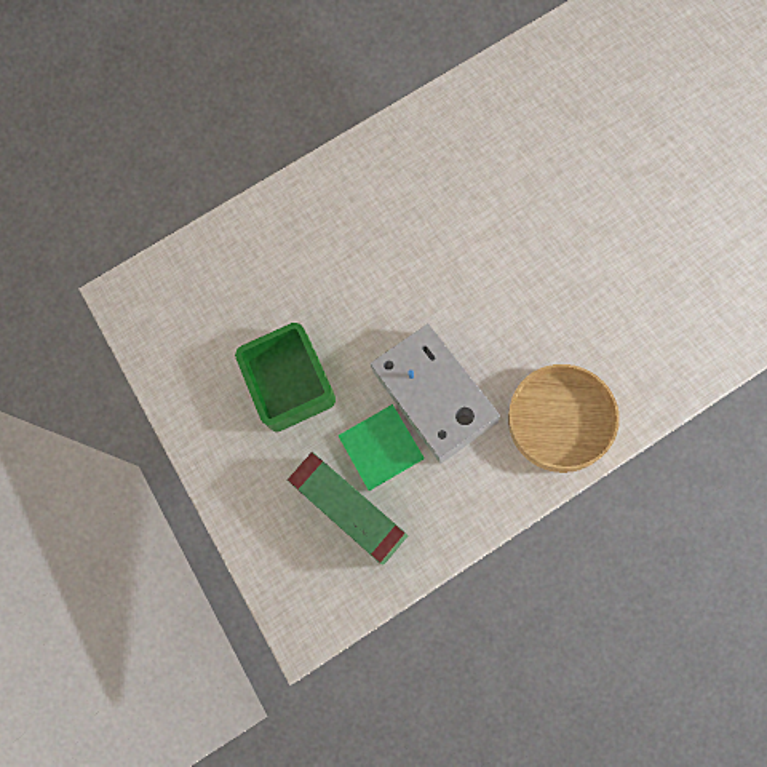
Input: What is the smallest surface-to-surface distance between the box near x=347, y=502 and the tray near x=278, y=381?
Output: 48 millimetres
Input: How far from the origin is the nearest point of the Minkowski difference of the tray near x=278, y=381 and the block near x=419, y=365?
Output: 50 millimetres
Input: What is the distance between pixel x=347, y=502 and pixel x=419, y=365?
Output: 167 millimetres
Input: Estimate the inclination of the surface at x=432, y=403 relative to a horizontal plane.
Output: 0 deg
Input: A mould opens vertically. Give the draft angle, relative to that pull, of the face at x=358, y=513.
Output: 90 deg
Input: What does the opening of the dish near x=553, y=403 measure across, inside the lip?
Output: 109 millimetres
